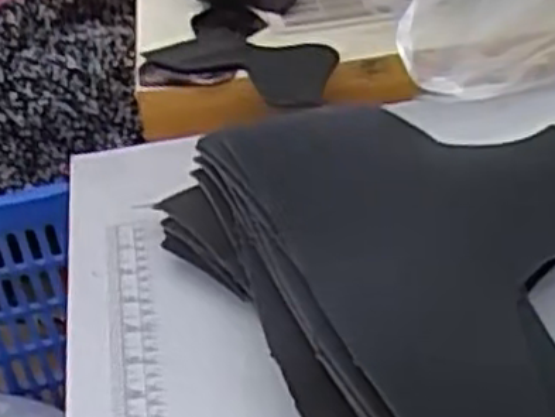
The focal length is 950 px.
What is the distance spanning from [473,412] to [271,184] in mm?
190

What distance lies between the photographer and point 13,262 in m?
0.946

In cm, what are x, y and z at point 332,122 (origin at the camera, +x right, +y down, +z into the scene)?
(3.4, -5.2, 58.0)

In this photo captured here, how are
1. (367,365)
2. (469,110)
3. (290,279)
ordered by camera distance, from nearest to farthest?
(367,365)
(290,279)
(469,110)

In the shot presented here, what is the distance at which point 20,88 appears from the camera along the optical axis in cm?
112.9

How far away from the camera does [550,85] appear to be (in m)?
0.669

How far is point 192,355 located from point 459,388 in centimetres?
15.2

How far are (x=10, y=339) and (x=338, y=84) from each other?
48.4 cm

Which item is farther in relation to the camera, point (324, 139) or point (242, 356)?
point (324, 139)

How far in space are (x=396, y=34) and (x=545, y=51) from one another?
106 millimetres

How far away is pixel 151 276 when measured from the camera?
557 mm

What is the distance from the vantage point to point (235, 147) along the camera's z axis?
0.559m

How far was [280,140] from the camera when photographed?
0.572m

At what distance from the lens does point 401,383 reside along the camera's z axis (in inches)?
16.17

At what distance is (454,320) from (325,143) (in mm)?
159

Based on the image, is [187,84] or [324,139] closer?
[324,139]

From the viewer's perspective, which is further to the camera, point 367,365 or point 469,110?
point 469,110

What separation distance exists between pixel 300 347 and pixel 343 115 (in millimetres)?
189

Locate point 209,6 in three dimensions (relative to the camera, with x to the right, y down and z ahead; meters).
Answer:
(-0.055, -0.163, 0.786)

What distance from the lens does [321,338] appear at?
17.09 inches

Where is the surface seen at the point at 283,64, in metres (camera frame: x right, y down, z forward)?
(0.004, -0.107, 0.716)

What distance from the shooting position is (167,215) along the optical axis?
0.574m

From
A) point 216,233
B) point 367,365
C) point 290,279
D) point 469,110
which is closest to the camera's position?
point 367,365
